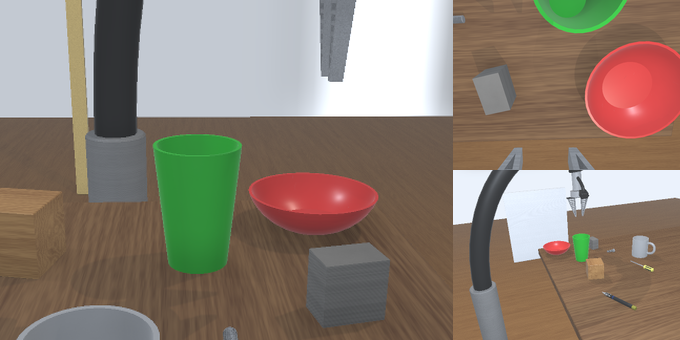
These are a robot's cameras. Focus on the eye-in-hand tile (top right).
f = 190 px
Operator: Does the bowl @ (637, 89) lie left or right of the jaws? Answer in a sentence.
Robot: The bowl @ (637, 89) lies to the gripper's right.
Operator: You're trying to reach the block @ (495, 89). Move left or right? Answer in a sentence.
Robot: In the photo, the block @ (495, 89) is found to the left of the gripper.
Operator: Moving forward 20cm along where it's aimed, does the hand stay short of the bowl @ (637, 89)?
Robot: nope
